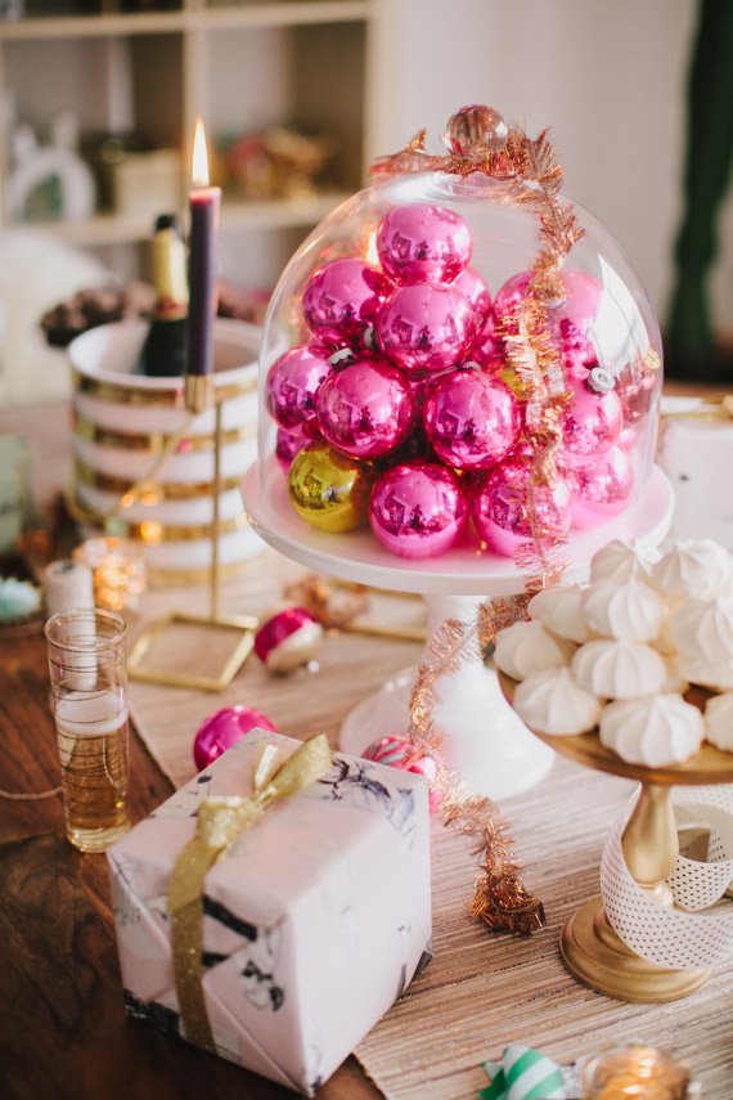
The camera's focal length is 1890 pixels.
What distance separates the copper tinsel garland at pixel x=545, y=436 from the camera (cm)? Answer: 110.9
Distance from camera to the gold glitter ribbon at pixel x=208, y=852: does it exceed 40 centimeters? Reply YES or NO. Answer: YES
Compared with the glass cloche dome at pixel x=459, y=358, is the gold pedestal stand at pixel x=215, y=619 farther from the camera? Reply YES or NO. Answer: YES
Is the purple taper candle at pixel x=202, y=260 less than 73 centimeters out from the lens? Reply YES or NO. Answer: NO
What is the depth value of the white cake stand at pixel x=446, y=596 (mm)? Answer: 1200
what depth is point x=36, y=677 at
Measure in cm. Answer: 133.1
